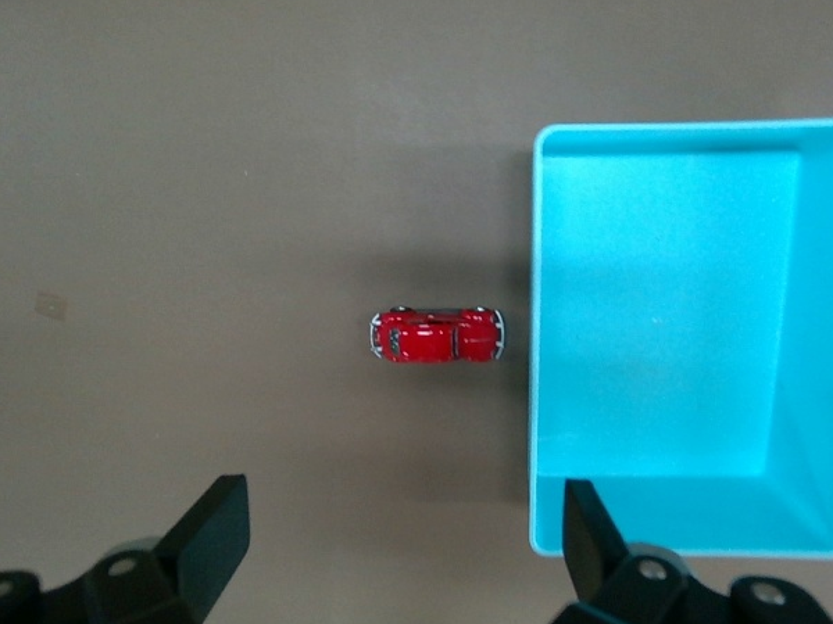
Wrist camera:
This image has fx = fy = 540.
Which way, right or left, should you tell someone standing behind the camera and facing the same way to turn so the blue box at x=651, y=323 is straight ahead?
right
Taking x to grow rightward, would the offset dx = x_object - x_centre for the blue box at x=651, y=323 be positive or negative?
positive
